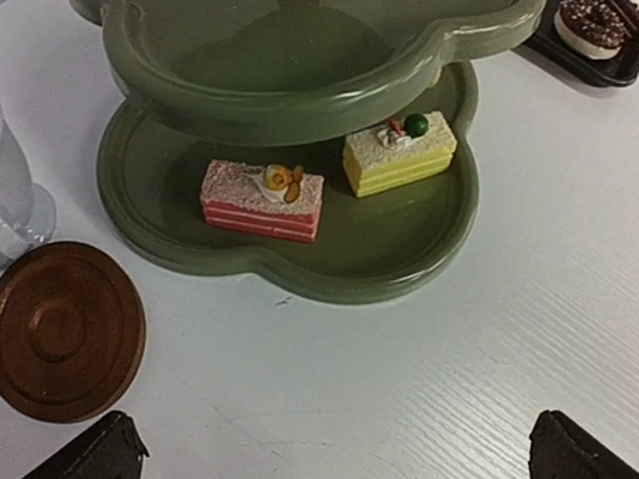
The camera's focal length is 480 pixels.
After an up-down flip of the picture, where would the yellow slice near column 399, row 151 sit relative to the pink layered slice near column 261, row 199: left or right?
right

One person says the pink layered slice near column 261, row 199 is left of the yellow slice near column 399, row 151 in the camera view; another says right. Which word did the mistaken person use: right or left?
right

